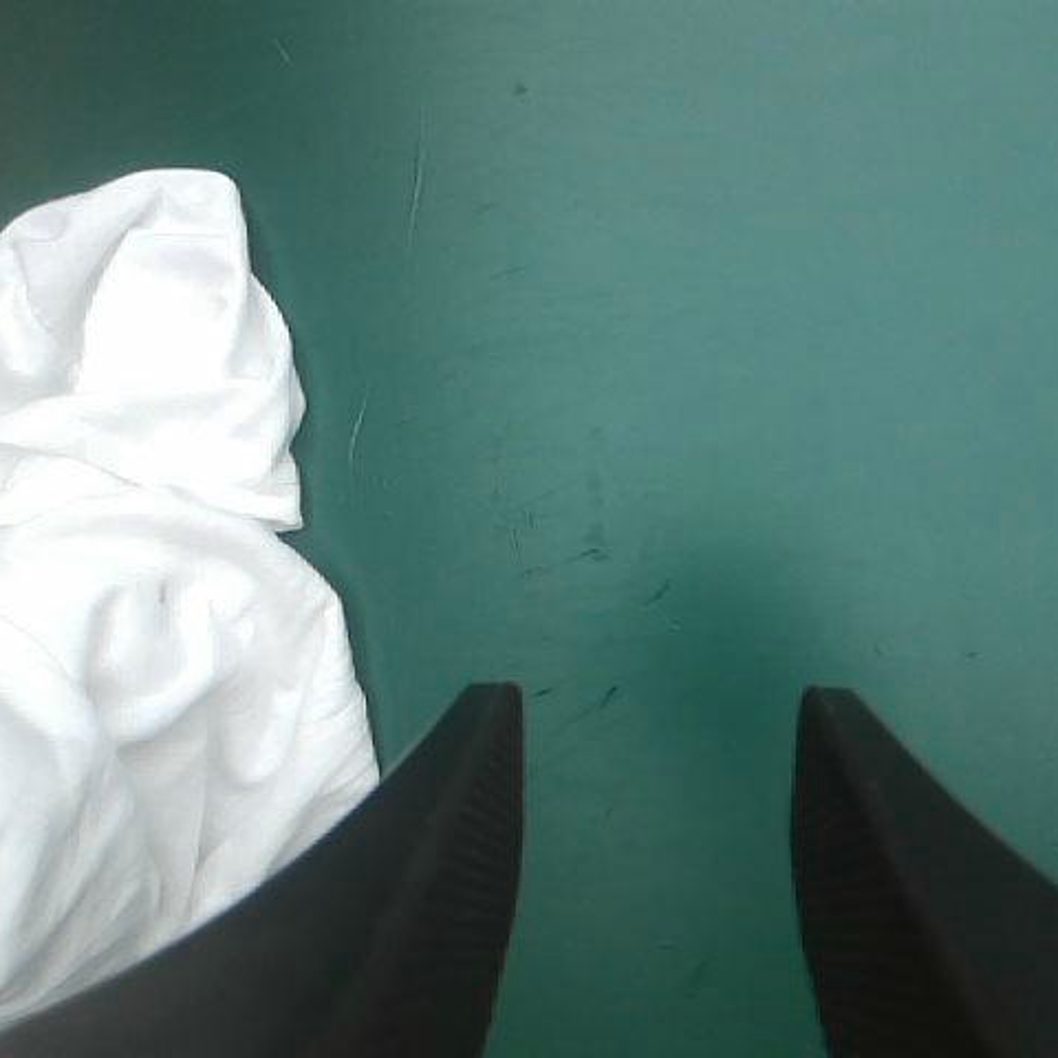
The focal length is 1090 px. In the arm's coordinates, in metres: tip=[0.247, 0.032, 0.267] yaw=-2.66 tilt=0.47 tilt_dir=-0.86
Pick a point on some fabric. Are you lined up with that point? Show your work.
Fabric: pixel (155, 728)
Going straight down, the gripper lands at: (722, 655)
Gap right in the picture: about -0.151 m
Gap up in the picture: about -0.021 m
Picture right, in the arm's axes = (cos(yaw), sin(yaw)) = (cos(-2.66), sin(-2.66)) = (-0.886, -0.463)
Picture up, in the arm's axes = (-sin(yaw), cos(yaw)) = (0.463, -0.886)
Move = gap right * picture right + gap up * picture up = -0.151 * (-0.886, -0.463) + (-0.021) * (0.463, -0.886) = (0.124, 0.089) m
Goal = tip + move = (0.247, 0.032) + (0.124, 0.089) = (0.371, 0.121) m
Length of the move = sqrt(0.124^2 + 0.089^2) = 0.153 m
Lined up (within 0.02 m)? 0.153 >= 0.02, so no
